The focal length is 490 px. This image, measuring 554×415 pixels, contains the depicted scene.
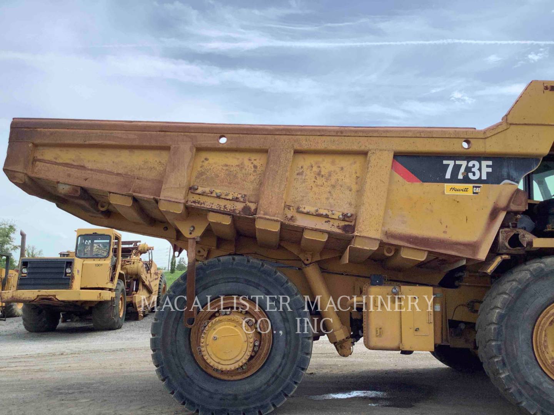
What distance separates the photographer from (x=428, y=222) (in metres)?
4.42

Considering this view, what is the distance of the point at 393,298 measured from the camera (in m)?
4.68

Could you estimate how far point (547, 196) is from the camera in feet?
16.2

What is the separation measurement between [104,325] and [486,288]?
10646mm

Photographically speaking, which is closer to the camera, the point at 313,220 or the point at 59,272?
the point at 313,220

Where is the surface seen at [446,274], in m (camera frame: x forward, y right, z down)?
(5.18, 1.80, 0.71)

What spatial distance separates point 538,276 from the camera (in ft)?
13.9

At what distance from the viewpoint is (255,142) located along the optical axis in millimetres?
4551

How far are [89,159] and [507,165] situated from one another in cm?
388

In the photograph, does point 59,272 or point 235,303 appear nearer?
point 235,303

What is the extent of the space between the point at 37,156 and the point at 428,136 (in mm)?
3663

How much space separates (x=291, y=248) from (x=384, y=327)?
3.88 ft

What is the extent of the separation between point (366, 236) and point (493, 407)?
2348mm

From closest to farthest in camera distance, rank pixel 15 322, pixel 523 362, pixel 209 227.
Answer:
pixel 523 362, pixel 209 227, pixel 15 322

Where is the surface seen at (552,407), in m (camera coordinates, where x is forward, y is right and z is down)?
(4.04, 2.28, 1.66)

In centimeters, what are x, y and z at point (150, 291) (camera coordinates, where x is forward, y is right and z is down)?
(1744, -452, 301)

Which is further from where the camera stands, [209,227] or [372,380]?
[372,380]

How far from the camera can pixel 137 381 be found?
236 inches

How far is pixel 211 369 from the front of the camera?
14.6 feet

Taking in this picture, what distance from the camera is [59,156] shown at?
15.1 feet

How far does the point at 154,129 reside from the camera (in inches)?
180

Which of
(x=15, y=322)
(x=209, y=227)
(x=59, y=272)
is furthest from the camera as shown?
(x=15, y=322)

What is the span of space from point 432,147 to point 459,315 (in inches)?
70.6
